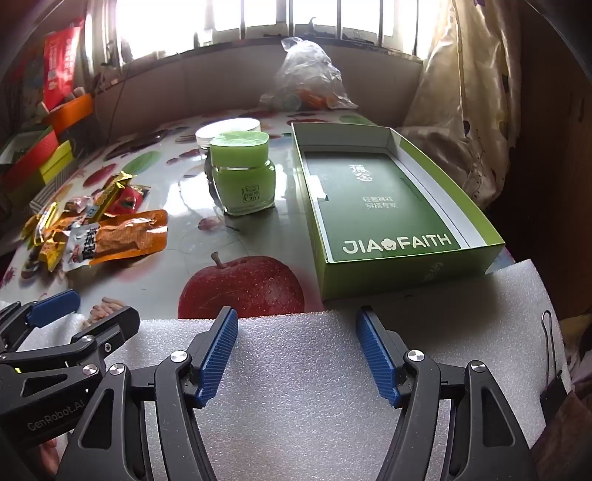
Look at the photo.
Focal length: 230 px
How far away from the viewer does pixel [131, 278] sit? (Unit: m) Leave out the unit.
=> 0.149
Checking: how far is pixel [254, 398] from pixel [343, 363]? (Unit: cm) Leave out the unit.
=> 4.9
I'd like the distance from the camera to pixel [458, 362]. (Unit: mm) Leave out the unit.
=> 101
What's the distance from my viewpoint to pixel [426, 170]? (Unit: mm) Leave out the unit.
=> 216
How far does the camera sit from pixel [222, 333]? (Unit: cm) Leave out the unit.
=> 9.2
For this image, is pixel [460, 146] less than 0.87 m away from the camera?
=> yes
